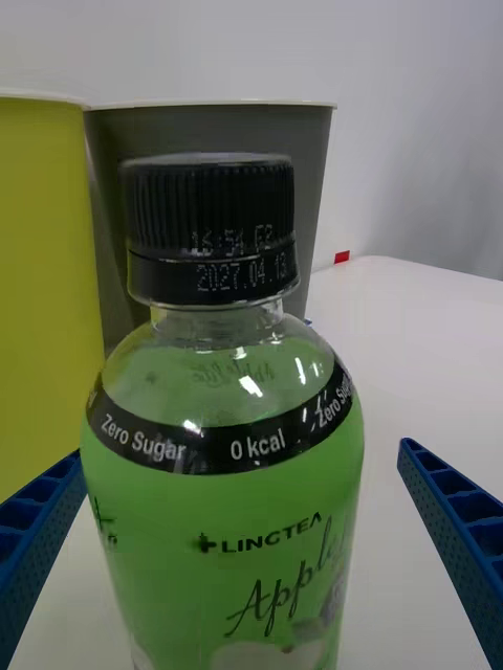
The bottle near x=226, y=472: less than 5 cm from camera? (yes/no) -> No.
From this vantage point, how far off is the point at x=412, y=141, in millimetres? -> Approximately 693 mm.
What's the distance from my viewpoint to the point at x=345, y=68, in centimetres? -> Approximately 55.6 cm.
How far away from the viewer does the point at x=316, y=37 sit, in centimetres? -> Approximately 51.0 cm.
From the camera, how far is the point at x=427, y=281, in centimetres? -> Approximately 63.2 cm.
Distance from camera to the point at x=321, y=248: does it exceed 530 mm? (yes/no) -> Yes.
